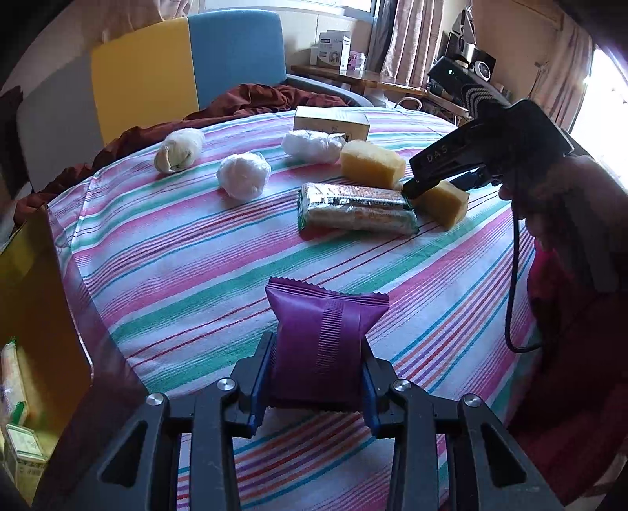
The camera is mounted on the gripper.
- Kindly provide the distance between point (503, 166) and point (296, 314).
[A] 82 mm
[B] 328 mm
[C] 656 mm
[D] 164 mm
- D
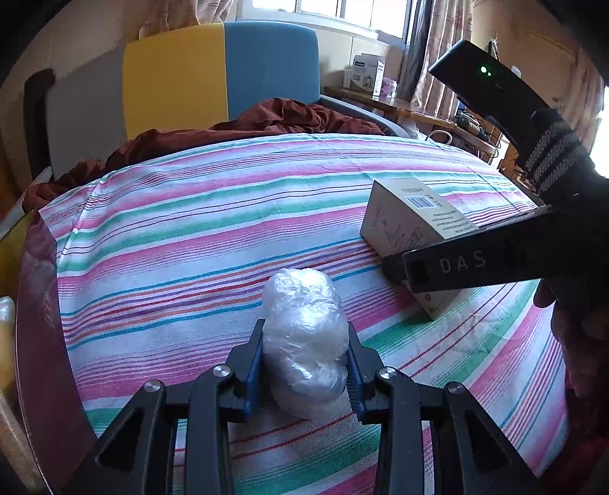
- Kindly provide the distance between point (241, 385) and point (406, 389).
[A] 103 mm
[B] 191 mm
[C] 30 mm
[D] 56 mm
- D
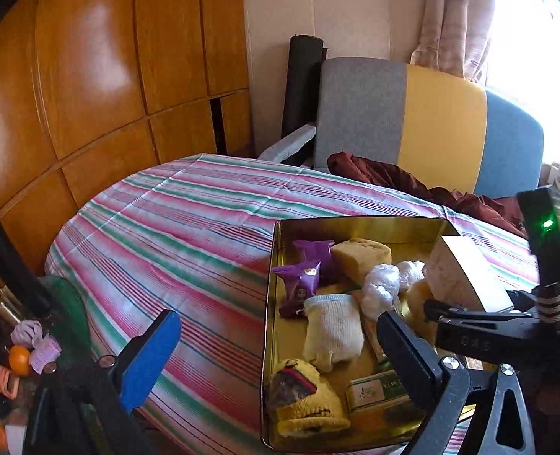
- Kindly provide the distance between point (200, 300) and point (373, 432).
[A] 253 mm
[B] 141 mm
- A
